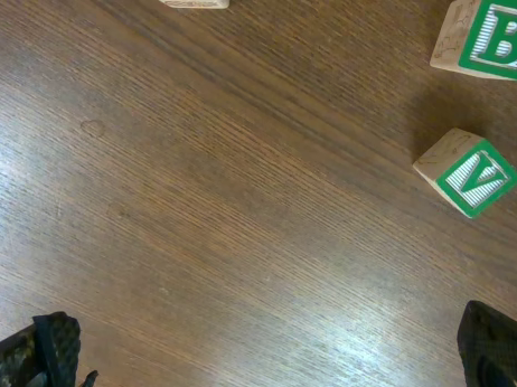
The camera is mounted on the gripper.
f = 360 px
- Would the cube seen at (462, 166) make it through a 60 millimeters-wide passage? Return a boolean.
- True
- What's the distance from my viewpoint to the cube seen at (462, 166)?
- Approximately 171 millimeters
